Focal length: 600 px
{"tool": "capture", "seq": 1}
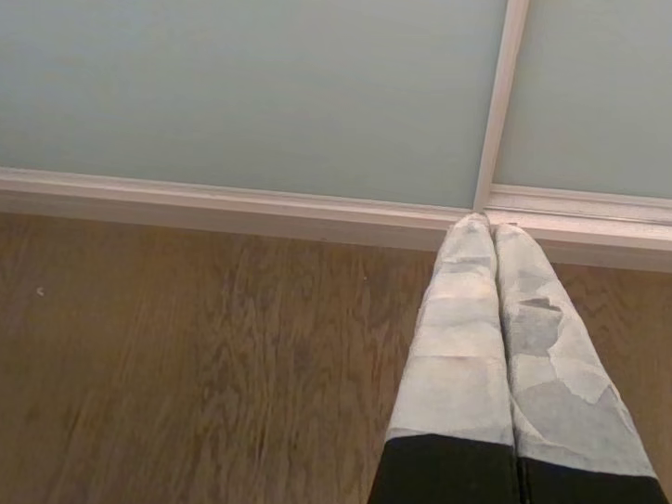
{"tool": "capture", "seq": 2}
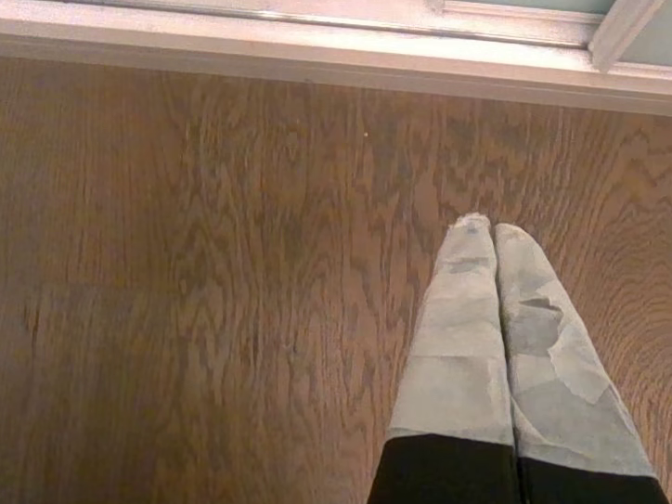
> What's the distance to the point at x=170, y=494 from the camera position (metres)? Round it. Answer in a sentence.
Its depth is about 0.58 metres.
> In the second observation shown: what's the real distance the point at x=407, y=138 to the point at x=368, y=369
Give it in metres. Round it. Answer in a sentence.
The distance is about 0.23 metres.
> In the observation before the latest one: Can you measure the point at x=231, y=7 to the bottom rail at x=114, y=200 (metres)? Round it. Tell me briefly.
Estimated: 0.36 metres.
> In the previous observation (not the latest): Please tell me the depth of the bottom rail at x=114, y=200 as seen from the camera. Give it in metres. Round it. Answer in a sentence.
I'd estimate 0.80 metres.
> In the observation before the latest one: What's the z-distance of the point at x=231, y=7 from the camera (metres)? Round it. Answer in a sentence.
It's roughly 0.53 metres from the lens.
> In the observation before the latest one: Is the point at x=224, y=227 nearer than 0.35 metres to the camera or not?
No
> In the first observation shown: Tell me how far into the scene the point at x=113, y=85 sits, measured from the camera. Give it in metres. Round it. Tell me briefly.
Estimated at 0.63 metres.
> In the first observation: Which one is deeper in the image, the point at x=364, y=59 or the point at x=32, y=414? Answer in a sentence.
The point at x=32, y=414 is deeper.
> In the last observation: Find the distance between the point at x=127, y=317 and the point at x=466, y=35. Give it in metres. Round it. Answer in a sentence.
I'd say 0.41 metres.
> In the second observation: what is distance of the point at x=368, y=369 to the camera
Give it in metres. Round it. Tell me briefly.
0.57 metres.
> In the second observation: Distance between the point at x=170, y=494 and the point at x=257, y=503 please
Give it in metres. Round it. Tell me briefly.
Straight line: 0.08 metres.
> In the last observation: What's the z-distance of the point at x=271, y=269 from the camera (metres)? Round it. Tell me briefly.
Approximately 0.59 metres.
